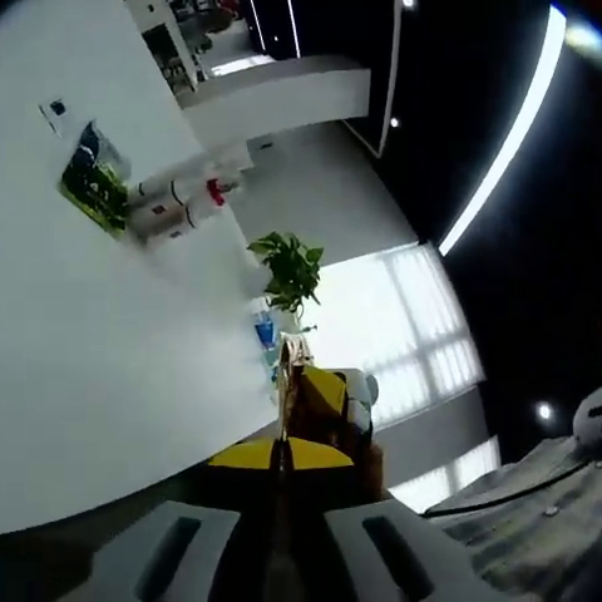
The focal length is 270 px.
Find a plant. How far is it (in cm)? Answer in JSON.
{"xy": [289, 270], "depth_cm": 112.4}
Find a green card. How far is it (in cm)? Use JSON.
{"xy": [94, 182], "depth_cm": 22.7}
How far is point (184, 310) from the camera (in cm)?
43.3
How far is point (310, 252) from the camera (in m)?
1.24
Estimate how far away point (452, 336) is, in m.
2.31
